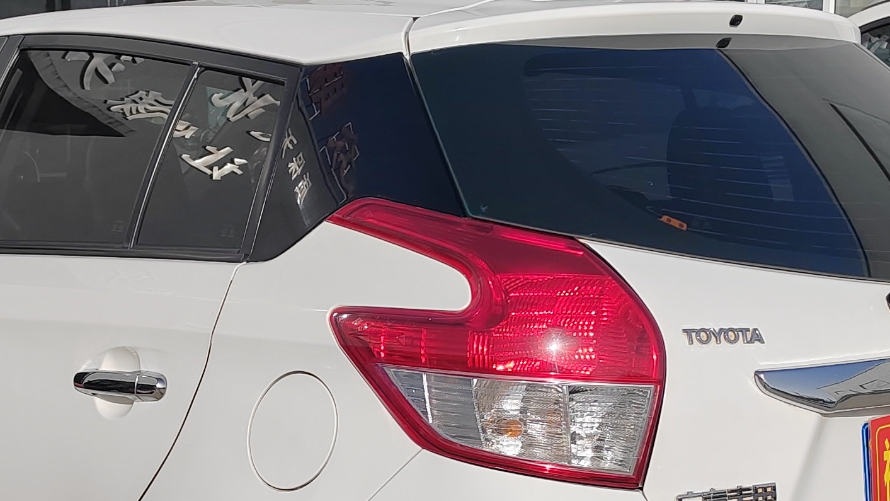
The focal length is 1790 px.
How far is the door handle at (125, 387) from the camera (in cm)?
255.4
